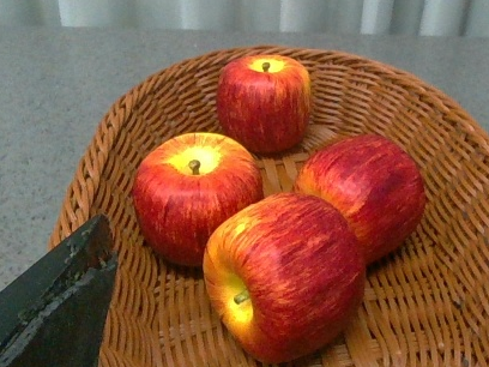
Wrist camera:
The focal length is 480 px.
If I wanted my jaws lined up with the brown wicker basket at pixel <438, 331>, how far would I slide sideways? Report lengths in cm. 7.9 right
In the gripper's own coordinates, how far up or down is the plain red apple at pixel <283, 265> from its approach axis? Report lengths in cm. 7.7 down
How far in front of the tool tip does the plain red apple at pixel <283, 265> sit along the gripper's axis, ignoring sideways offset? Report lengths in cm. 6.0
